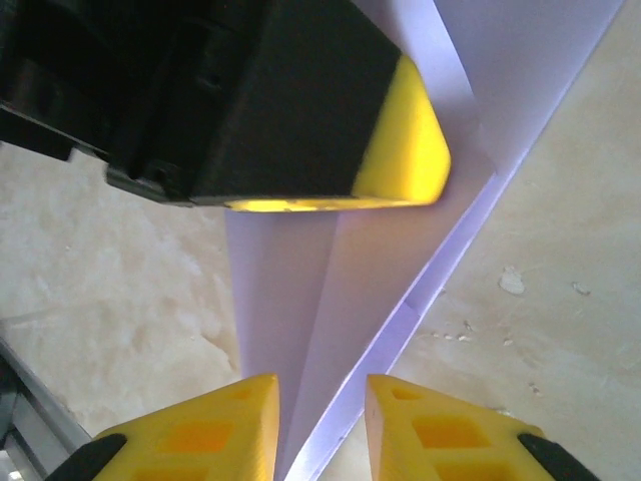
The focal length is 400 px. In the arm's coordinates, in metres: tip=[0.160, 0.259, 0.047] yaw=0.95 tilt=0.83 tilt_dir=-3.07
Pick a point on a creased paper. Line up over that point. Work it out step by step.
Creased paper: at (341, 291)
Where the gripper would land: (393, 371)
Error right in the picture ≈ -0.019 m
Error up in the picture ≈ 0.027 m
Picture right, in the arm's axes = (cos(yaw), sin(yaw)) = (cos(0.95), sin(0.95)) = (0.582, 0.813)
Picture up, in the arm's axes = (-sin(yaw), cos(yaw)) = (-0.813, 0.582)
Move = error right × picture right + error up × picture up = -0.019 × (0.582, 0.813) + 0.027 × (-0.813, 0.582) = (-0.033, 0.000) m
Target = tip + move = (0.160, 0.259) + (-0.033, 0.000) = (0.127, 0.259) m
Distance to move = √((-0.033)² + 0.000²) = 0.033 m
Lined up to begin with (within 0.02 m)? 0.033 ≥ 0.02, so no
